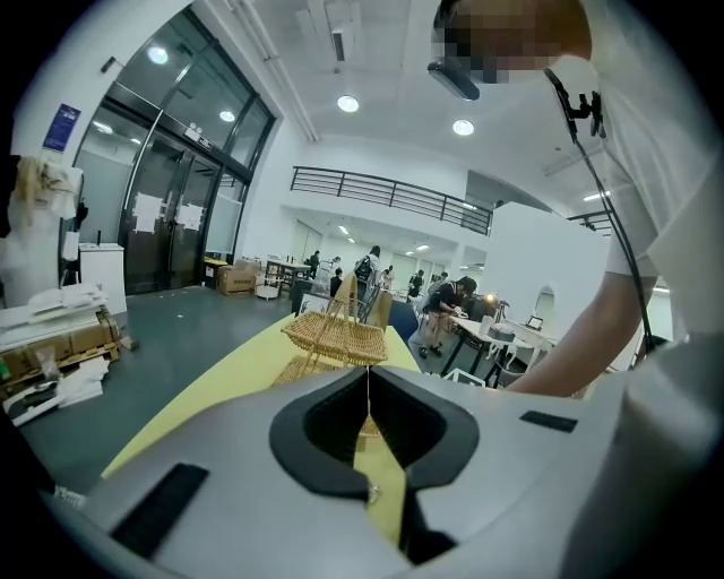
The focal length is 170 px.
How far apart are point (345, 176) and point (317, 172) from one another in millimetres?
871

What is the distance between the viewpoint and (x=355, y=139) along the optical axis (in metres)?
4.223

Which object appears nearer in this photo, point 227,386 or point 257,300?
point 227,386

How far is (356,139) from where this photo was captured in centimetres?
422.0

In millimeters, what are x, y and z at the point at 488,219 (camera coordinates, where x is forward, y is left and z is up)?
(4242, -3702, 1971)

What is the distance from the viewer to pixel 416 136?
3.673m

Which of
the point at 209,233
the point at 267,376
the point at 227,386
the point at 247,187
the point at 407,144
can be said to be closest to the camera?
the point at 227,386

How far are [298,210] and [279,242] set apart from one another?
1.117m

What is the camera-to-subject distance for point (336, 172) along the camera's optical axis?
431.1cm

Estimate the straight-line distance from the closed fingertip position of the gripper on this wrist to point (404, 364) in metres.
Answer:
0.666

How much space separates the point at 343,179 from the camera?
14.188 ft

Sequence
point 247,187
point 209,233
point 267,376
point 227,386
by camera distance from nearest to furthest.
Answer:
point 227,386
point 267,376
point 209,233
point 247,187

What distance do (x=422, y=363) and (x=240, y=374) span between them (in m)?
2.408

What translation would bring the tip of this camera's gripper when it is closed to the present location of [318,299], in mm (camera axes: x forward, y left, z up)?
(636, 206, -4)

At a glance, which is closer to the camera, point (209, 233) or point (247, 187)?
point (209, 233)

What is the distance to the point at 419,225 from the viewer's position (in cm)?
429.0

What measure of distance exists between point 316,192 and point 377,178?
1735 millimetres

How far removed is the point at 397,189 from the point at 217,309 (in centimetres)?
486.0

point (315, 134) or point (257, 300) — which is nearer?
point (257, 300)

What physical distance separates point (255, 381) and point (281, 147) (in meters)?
5.182

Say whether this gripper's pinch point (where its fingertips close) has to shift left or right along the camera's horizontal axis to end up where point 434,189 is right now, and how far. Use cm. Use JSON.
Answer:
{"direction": "right", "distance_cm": 202.5}

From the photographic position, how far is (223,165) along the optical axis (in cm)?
232.3

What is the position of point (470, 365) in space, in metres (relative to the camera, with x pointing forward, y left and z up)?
(2.445, -1.784, -1.332)

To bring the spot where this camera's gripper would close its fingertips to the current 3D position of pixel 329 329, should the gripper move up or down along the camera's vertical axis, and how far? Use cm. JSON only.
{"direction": "down", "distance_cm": 5.7}

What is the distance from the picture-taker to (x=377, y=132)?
12.536ft

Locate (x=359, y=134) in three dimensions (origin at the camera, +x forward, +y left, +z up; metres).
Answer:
(3.948, 0.112, 4.363)

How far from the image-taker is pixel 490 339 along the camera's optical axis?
125.3cm
